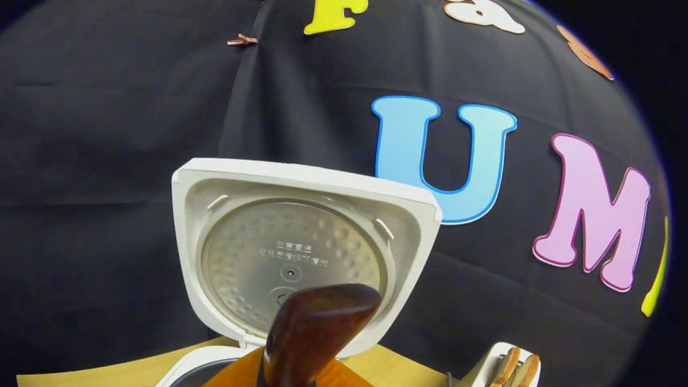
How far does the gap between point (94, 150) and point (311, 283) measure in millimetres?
792

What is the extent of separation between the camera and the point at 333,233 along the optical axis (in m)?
0.21

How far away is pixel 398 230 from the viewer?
0.21m

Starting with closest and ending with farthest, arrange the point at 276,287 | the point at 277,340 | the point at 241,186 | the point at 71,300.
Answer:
the point at 277,340, the point at 241,186, the point at 276,287, the point at 71,300

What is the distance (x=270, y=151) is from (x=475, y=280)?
24.20 inches

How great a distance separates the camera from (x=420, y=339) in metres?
0.51

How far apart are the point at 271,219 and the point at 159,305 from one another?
895mm

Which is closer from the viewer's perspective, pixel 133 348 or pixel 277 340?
pixel 277 340

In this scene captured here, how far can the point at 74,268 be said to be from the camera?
0.43 meters

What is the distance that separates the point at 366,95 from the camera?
0.56 metres

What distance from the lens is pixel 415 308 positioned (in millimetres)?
525

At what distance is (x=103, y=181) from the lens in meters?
0.53

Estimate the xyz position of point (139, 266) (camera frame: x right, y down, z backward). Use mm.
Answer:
(-683, 260, -633)

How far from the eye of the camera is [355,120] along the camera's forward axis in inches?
22.84

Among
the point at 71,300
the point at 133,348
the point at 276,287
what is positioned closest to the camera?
the point at 276,287

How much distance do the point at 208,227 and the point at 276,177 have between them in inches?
3.18

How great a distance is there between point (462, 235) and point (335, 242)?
1.284ft

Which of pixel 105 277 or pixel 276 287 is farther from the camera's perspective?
pixel 105 277

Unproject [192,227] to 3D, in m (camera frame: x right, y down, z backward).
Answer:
(-0.132, 0.031, -0.196)

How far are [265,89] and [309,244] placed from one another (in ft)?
2.06

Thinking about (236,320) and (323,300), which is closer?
(323,300)

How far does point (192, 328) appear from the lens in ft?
2.58

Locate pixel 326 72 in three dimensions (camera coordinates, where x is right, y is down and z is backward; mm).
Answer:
(-23, -352, -588)
